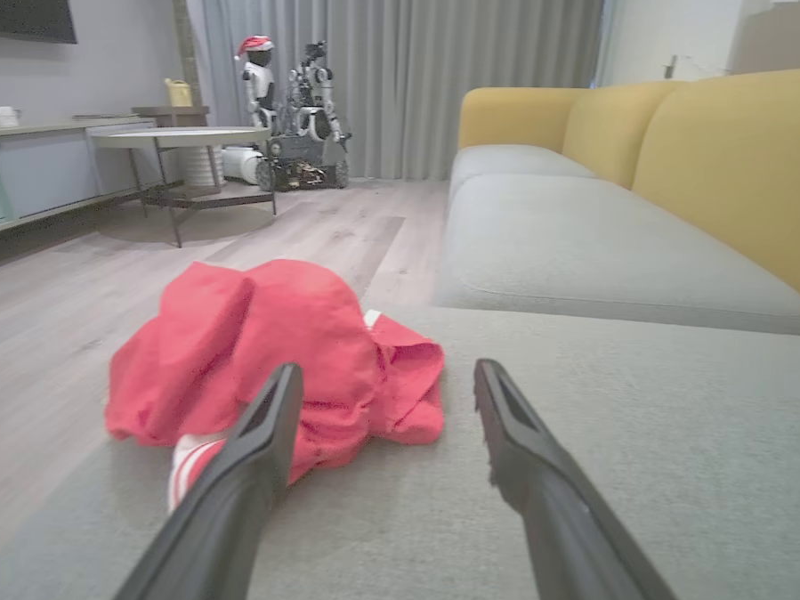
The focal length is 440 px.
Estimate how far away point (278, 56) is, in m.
3.40
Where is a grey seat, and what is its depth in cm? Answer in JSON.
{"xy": [565, 247], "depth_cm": 73.0}
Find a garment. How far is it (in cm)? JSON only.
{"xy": [245, 320], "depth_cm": 24.1}
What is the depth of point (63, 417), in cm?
89.2
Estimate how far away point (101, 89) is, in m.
2.45
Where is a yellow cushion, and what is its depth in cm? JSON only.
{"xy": [798, 158], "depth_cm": 72.6}
